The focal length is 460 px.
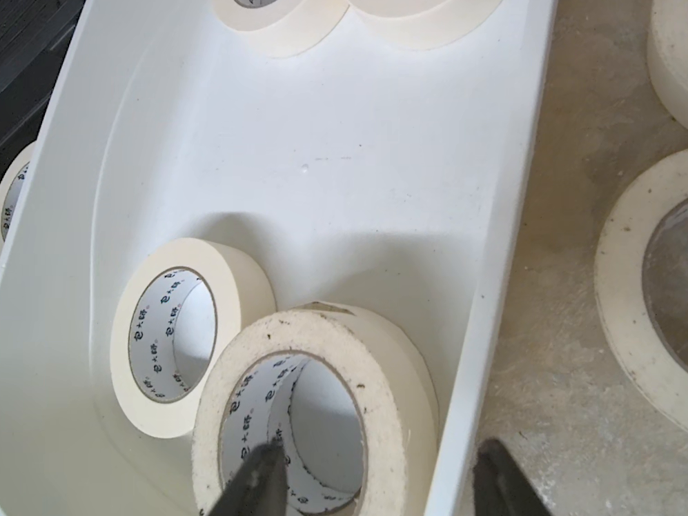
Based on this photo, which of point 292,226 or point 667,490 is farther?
point 292,226

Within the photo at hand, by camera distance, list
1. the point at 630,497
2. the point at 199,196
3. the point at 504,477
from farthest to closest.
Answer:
1. the point at 199,196
2. the point at 630,497
3. the point at 504,477

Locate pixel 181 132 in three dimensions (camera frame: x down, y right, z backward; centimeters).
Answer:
(-10.1, -13.7, -39.6)

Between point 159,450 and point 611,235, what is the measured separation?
1.044ft

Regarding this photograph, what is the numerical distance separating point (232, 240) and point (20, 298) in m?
0.145

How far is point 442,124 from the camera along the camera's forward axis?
0.925ft

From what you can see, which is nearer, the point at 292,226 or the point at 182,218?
the point at 292,226

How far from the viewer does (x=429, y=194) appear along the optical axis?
280 mm

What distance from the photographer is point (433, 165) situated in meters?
0.281

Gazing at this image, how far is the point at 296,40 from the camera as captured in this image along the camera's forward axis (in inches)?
13.05

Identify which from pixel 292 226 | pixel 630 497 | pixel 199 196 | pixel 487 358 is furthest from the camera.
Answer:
pixel 199 196

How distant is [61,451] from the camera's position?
0.336m

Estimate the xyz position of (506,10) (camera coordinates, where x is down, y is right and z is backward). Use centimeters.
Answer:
(-14.4, 10.1, -27.0)

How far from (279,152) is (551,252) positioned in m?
0.199

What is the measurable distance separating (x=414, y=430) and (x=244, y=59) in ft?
0.994

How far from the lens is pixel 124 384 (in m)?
0.331

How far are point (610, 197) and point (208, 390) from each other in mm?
225

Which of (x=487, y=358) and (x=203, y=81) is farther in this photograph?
(x=203, y=81)

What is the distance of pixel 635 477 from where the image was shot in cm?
21.6

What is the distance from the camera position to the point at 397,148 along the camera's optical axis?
295mm

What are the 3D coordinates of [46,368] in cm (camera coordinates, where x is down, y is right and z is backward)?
(7.1, -21.0, -35.4)

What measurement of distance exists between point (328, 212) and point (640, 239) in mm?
185

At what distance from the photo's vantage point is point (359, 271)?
29.6 cm
